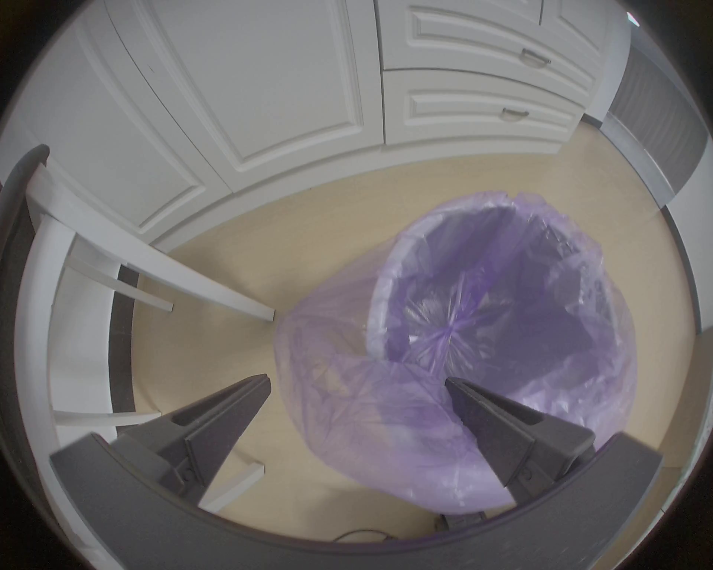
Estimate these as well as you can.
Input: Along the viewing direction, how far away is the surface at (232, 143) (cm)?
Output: 30.3 centimetres
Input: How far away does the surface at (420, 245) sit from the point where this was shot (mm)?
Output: 137 millimetres
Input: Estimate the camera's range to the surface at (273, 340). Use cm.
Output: 36.6 centimetres
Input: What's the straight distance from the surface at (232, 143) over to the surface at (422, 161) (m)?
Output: 0.494 metres
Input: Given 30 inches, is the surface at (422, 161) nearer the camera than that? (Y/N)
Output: Y
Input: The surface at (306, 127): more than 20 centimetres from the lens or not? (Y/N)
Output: Y
